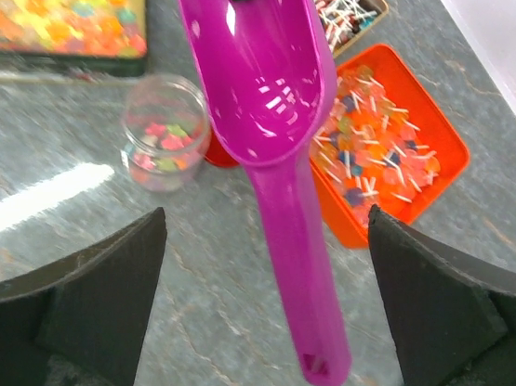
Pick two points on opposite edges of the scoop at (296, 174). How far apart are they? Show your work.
Actual span ~ 18.1 cm
Opposite edges: (246, 0), (351, 362)
Apparent span = sqrt((351 - 246)**2 + (362 - 0)**2) = 377 px
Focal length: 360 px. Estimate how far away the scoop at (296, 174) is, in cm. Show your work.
Distance from the camera = focal length * actual span / apparent span = 360 * 18.1 / 377 = 17.3 cm
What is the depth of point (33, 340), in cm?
6.6
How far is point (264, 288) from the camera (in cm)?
37.9
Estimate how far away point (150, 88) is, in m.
0.273
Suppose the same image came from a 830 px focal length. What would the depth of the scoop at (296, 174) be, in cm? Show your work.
Distance from the camera = focal length * actual span / apparent span = 830 * 18.1 / 377 = 39.8 cm
